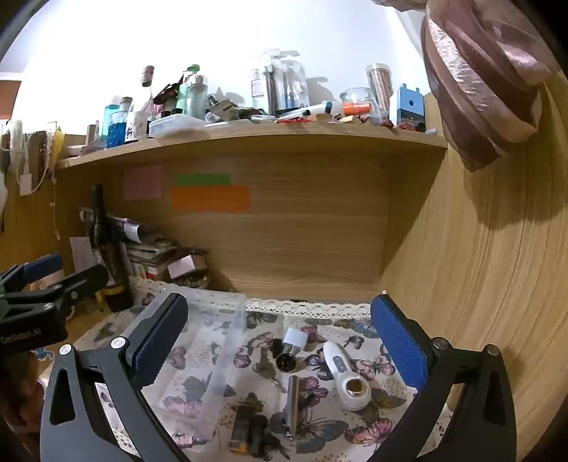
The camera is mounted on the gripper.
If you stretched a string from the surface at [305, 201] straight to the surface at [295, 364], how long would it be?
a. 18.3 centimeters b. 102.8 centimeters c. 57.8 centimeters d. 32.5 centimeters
d
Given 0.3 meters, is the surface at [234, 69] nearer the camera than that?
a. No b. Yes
a
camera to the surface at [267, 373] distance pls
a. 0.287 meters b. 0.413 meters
a
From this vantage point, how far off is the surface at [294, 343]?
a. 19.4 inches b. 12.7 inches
b
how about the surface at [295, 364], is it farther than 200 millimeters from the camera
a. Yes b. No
a
